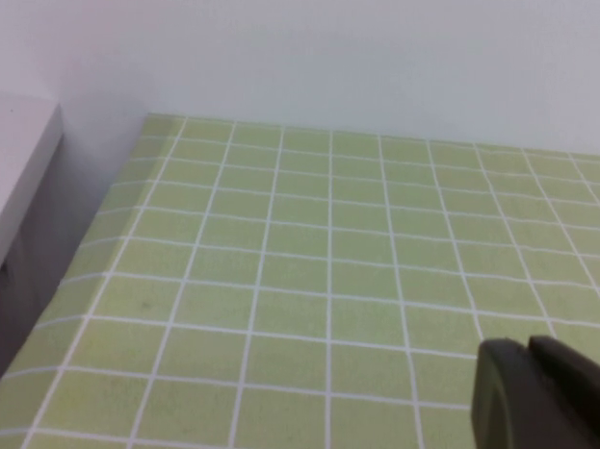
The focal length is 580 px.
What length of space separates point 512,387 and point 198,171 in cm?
40.3

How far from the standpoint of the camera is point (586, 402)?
0.09m

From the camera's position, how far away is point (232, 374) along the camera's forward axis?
31.2 cm

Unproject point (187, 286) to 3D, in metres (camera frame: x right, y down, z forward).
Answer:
(-0.070, 0.039, 0.362)

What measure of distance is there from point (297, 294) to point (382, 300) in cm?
5.5

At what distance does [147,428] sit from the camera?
0.28 metres

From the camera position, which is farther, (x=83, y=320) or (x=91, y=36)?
(x=91, y=36)

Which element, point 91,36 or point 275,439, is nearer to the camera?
point 275,439

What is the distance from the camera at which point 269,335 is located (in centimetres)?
33.8

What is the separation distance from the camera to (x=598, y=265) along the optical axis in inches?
16.58

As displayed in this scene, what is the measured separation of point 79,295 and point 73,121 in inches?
9.79

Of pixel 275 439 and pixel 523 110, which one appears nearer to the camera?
pixel 275 439

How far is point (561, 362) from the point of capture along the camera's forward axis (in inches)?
3.83

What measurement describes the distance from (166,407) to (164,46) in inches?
12.68

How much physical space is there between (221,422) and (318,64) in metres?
0.33

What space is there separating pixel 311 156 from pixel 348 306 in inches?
7.16

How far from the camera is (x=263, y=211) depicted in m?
0.43

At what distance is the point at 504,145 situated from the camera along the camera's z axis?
1.829 ft

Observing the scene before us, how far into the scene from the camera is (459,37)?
1.635ft

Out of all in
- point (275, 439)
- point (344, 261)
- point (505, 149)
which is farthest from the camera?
point (505, 149)

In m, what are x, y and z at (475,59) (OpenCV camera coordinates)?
(0.150, -0.142, 0.510)

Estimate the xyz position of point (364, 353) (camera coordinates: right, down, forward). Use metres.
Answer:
(0.037, 0.074, 0.335)

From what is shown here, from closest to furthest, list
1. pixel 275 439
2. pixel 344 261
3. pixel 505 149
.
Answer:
pixel 275 439
pixel 344 261
pixel 505 149
